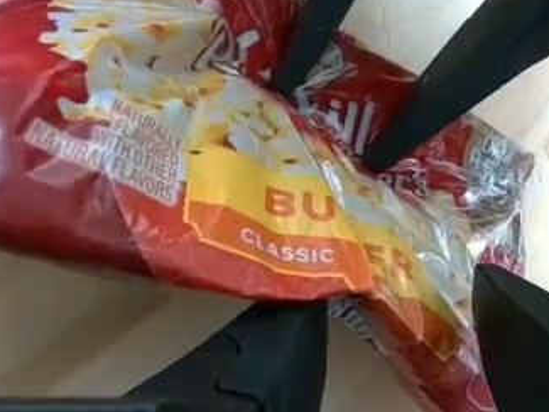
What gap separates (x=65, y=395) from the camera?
13.0 cm

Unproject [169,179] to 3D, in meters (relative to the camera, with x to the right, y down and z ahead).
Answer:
(-0.017, -0.004, 0.095)

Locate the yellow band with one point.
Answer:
[387, 265]

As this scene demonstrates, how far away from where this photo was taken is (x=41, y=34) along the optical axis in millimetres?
100

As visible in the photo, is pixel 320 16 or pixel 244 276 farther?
pixel 320 16

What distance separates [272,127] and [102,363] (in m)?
0.069

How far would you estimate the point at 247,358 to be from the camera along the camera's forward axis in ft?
0.220

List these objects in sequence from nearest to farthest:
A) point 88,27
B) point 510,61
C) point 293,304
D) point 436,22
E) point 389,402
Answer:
1. point 293,304
2. point 88,27
3. point 510,61
4. point 389,402
5. point 436,22

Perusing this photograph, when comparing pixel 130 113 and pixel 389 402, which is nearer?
pixel 130 113

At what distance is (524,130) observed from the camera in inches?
9.31

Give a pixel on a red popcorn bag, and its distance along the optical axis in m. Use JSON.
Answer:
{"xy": [144, 107], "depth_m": 0.101}

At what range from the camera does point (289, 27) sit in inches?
5.34

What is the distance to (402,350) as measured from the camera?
105 mm

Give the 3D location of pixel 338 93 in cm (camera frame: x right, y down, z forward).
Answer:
(1.7, -2.9, 13.8)

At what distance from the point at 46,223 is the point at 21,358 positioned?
0.056 meters

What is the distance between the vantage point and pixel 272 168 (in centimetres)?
10.9

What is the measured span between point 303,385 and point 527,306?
0.034 meters

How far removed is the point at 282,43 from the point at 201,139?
0.145ft

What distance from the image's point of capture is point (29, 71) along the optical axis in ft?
0.308
